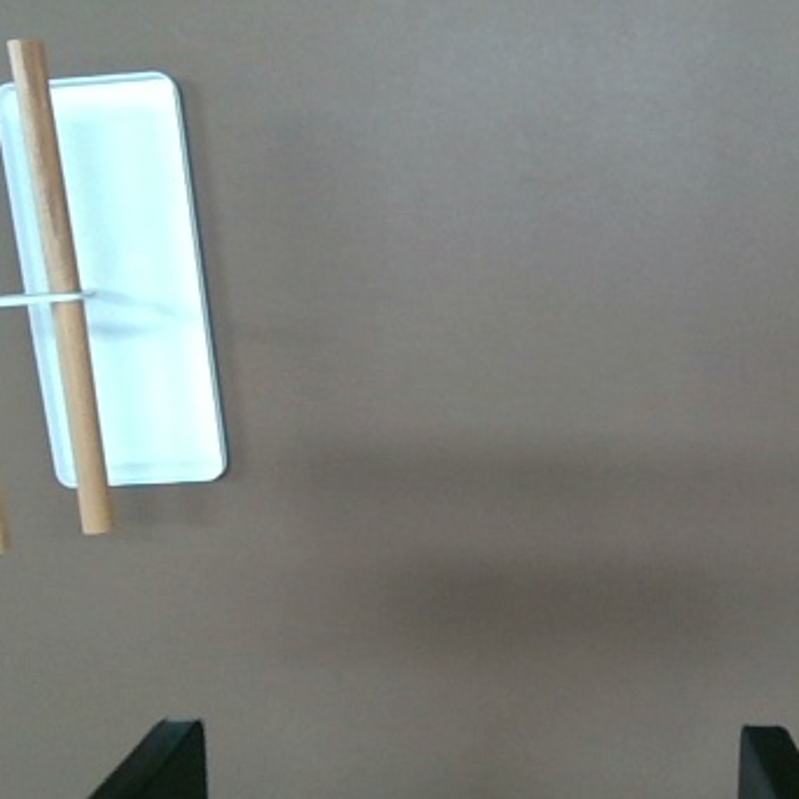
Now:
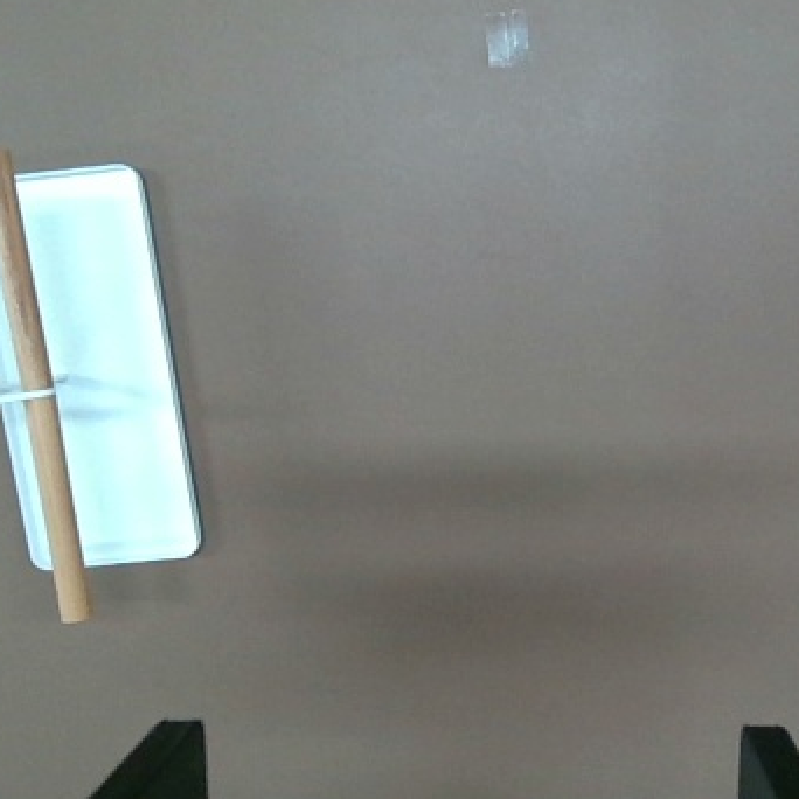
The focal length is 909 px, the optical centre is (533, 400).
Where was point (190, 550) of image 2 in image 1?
[214, 473]
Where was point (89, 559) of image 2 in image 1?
[114, 477]
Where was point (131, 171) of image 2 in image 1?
[168, 80]
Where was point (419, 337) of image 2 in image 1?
[456, 263]
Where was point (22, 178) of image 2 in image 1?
[56, 83]
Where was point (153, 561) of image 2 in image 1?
[177, 483]
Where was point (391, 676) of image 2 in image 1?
[414, 611]
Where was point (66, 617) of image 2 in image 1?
[87, 529]
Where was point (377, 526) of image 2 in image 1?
[405, 457]
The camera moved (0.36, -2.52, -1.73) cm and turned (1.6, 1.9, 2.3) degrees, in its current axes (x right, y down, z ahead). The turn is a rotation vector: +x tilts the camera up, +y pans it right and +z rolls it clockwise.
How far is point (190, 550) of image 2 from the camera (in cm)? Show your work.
Match in image 1: (214, 473)
Lens distortion: small
With the camera's turn undone = (214, 473) rotated by (-1.6, -1.9, -2.3) degrees = (183, 513)
Shift in y = 513 - 550 = -37 px
Pixels from centre = 513 - 400 = 113 px
Depth = (focal length * move down - pixels from centre * move ahead) / shift = (909 * (-2.52) - 113 * (-1.73)) / (-37) = (-2290.68 - (-195.49)) / (-37) = -2095.19 / (-37) = 56.6 cm
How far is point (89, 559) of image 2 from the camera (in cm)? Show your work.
Match in image 1: (114, 477)
Lens distortion: small
With the camera's turn undone = (114, 477) rotated by (-1.6, -1.9, -2.3) degrees = (80, 522)
Shift in y = 522 - 559 = -37 px
Pixels from centre = 522 - 400 = 122 px
Depth = (focal length * move down - pixels from centre * move ahead) / shift = (909 * (-2.52) - 122 * (-1.73)) / (-37) = (-2290.68 - (-211.06)) / (-37) = -2079.62 / (-37) = 56.2 cm
